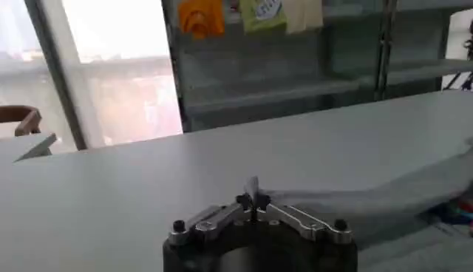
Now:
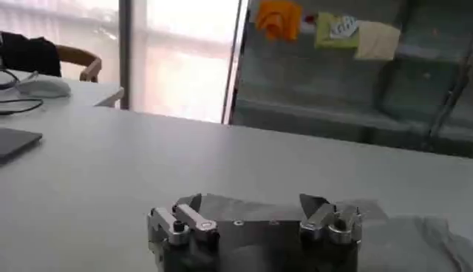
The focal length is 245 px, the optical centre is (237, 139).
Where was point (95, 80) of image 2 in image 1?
[37, 132]
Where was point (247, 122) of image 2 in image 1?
[207, 126]
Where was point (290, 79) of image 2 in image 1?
[237, 72]
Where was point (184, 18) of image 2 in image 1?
[114, 43]
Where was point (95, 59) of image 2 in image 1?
[31, 111]
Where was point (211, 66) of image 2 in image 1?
[157, 83]
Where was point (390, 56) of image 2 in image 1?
[320, 22]
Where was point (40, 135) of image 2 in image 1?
out of view
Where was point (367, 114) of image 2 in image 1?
[318, 83]
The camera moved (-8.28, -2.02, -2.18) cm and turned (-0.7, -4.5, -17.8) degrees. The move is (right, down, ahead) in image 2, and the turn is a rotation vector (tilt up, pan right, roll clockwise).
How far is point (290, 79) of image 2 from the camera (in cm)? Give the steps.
Same point in image 1: (237, 72)
Lens distortion: small
Corrected for the turn = (237, 72) rotated by (0.7, 4.5, 17.8) degrees = (277, 75)
Disparity in x = 277 - 290 = -13 px
Pixels from centre = 277 - 237 = 40 px
Depth = (focal length * move right - pixels from centre * move ahead) / disparity = (245 * (-8.28) - 40 * (-2.18)) / (-13) = (-2028.6 - (-87.2)) / (-13) = -1941.4 / (-13) = 149.3 cm
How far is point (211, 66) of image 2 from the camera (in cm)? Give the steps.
Same point in image 1: (157, 83)
Lens distortion: small
Corrected for the turn = (157, 83) rotated by (0.7, 4.5, 17.8) degrees = (198, 62)
Disparity in x = 198 - 211 = -13 px
Pixels from centre = 198 - 237 = -39 px
Depth = (focal length * move right - pixels from centre * move ahead) / disparity = (245 * (-8.28) - (-39) * (-2.18)) / (-13) = (-2028.6 - 85.02) / (-13) = -2113.62 / (-13) = 162.6 cm
